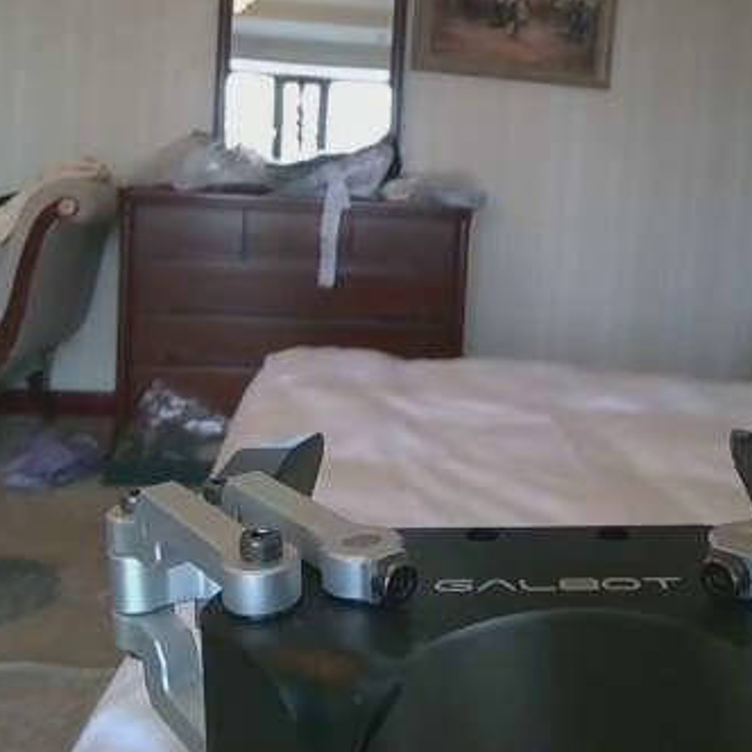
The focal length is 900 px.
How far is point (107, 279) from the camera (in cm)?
339.5
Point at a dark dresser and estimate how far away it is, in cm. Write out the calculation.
Pixel: (218, 268)
Edges: (122, 308), (463, 319)
Size in pixels = √((463 - 122)² + (319 - 308)²) = 341 px
Physical size ≈ 115.0 cm
Depth = focal length × physical size / size in pixels = 900 × 115.0 / 341 = 303.5 cm
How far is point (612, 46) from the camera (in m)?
3.662
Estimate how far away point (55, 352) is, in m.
3.400
